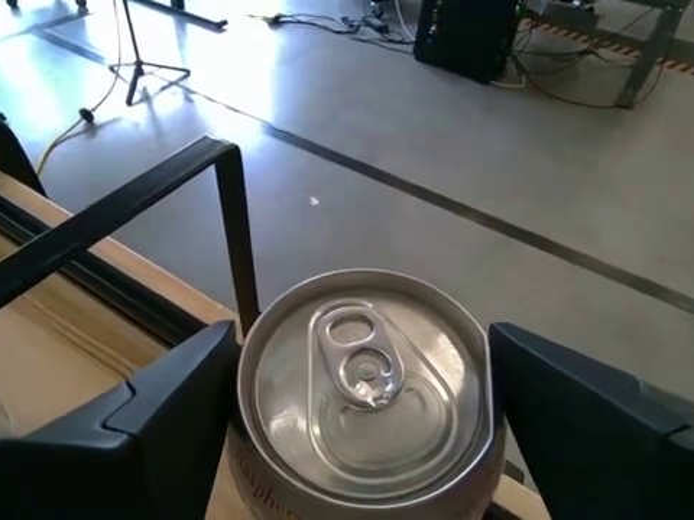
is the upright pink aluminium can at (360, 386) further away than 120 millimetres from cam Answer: Nope.
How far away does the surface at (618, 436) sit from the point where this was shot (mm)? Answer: 67 millimetres.
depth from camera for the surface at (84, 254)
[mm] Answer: 310 millimetres.
